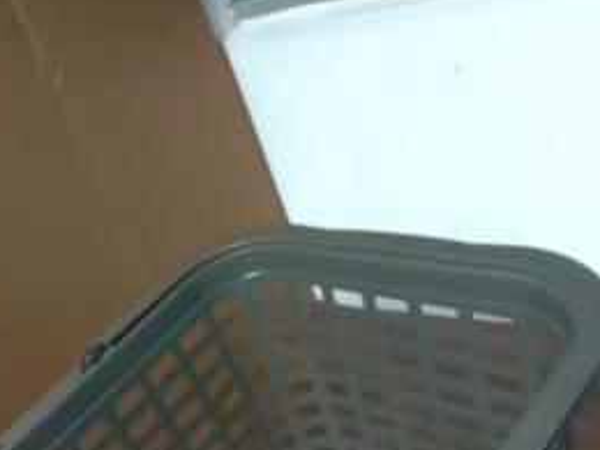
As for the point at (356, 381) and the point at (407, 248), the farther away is the point at (356, 381).
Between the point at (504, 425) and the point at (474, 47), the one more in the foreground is the point at (504, 425).
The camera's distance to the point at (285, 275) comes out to 558 mm.
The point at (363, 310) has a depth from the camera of 531 mm.
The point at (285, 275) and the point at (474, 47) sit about 278 mm from each other.
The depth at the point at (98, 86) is 662 mm.
